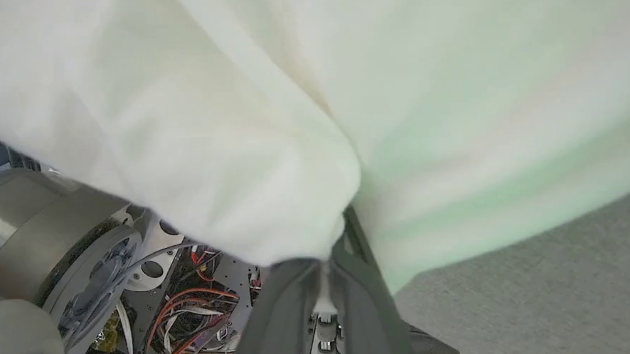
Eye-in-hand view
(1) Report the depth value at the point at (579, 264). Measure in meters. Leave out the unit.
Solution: 0.107
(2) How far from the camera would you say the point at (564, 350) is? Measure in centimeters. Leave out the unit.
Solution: 12.6
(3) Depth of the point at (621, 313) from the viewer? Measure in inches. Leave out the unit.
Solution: 4.5
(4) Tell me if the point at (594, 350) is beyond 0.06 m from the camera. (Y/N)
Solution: Y
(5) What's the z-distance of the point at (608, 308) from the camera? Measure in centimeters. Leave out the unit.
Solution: 11.4
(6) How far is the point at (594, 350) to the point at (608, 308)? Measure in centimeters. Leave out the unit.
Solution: 2.1
